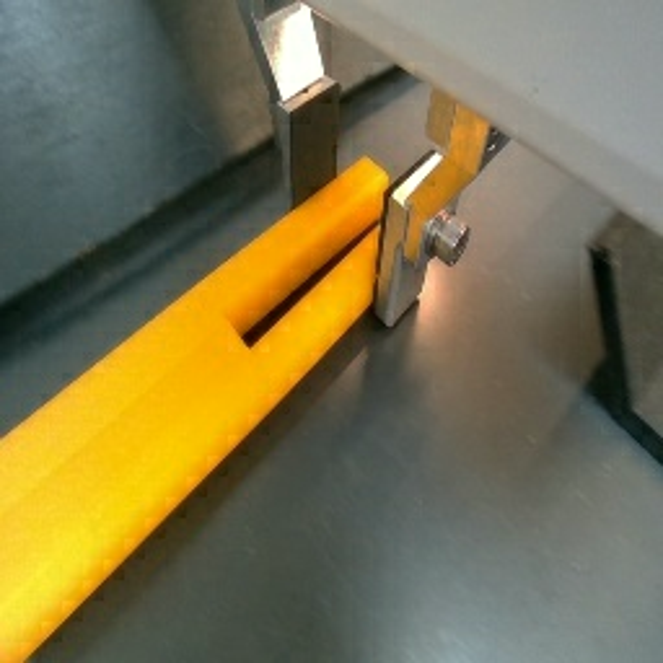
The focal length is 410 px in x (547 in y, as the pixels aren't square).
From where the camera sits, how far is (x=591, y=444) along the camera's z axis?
12.1 centimetres

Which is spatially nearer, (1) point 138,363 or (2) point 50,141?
(1) point 138,363

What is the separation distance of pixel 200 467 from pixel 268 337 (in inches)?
1.30

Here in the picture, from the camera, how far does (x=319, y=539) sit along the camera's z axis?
0.109 meters

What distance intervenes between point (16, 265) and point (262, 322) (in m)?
0.084

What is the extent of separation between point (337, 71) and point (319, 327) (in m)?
0.114

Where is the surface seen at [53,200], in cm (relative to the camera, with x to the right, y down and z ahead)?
(-9.5, -3.5, 14.0)

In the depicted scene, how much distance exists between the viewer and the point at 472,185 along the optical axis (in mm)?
177

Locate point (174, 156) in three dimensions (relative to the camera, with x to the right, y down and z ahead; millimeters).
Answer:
(-58, -52, 158)

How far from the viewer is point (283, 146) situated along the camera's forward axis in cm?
13.2

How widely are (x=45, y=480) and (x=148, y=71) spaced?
0.119m

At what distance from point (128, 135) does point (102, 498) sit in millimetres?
106

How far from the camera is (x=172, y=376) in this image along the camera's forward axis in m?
0.105

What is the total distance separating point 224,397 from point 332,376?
0.128ft

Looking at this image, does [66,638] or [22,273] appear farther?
[22,273]

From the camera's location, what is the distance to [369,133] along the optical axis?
0.195 m

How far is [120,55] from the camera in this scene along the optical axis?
0.490 feet

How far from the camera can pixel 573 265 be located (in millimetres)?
155

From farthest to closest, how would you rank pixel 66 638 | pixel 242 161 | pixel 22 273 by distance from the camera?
1. pixel 242 161
2. pixel 22 273
3. pixel 66 638

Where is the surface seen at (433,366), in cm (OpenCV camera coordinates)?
(3.6, 0.8, 13.4)

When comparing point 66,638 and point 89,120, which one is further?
point 89,120

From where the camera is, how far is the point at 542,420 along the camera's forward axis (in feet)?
0.410

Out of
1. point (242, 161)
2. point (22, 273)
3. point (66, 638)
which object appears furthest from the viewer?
point (242, 161)
